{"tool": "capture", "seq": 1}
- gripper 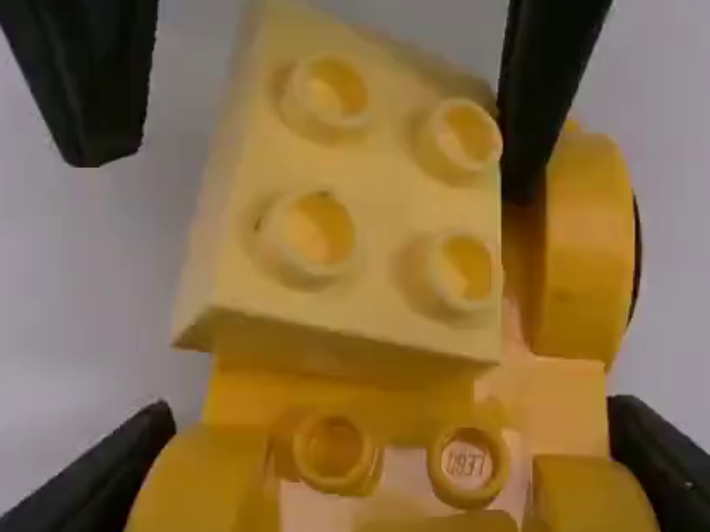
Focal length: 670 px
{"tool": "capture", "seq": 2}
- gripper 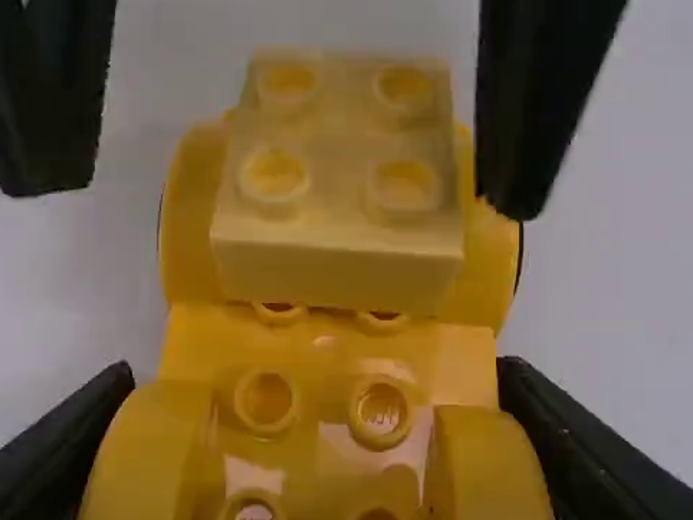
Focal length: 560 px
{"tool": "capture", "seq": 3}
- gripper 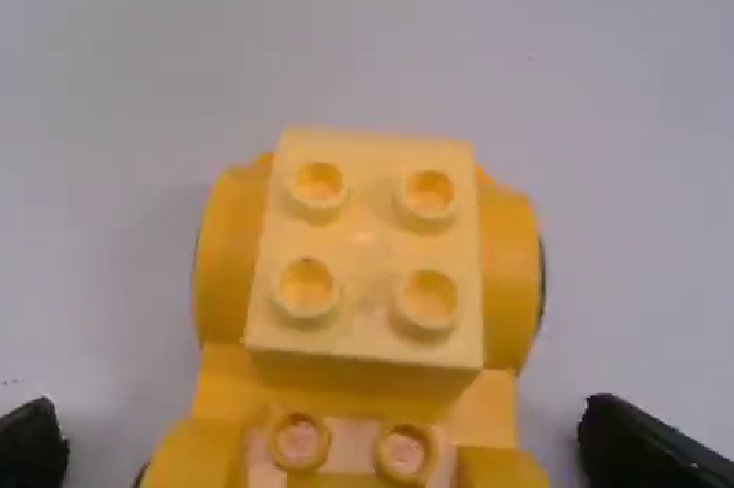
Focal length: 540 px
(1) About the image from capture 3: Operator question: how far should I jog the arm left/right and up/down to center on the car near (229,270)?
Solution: Left by 0.6 inches; up by 1.2 inches.
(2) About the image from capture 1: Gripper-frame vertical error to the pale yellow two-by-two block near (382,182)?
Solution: Up by 1.6 inches.
